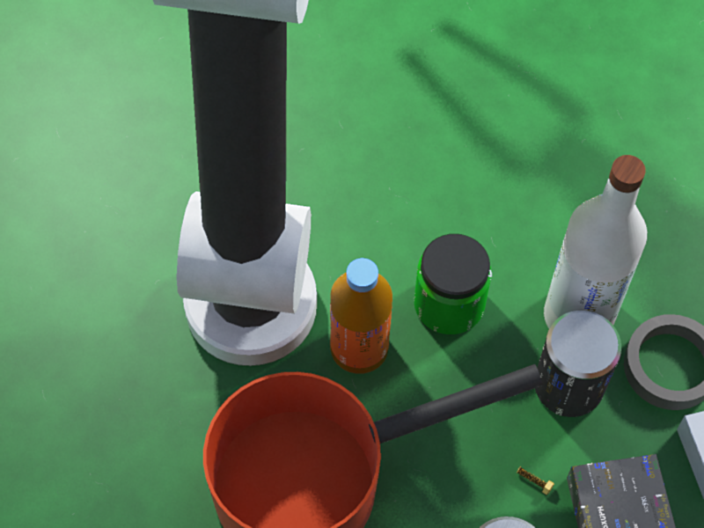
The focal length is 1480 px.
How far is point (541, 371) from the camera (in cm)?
150.1
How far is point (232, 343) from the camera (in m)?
1.53
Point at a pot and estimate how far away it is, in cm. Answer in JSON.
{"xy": [316, 448], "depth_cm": 151.5}
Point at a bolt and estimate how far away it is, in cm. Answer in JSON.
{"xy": [536, 480], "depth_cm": 149.7}
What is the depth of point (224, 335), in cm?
153.9
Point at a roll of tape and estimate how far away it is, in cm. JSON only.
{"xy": [640, 377], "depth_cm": 153.4}
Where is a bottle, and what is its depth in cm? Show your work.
Location: (600, 247)
Edge pixels: (566, 234), (640, 256)
Apparent span = sqrt((640 - 566)^2 + (256 - 234)^2) = 77 px
True span ≈ 7.3 cm
Distance = focal length * true span / apparent span = 1480 * 7.3 / 77 = 140.3 cm
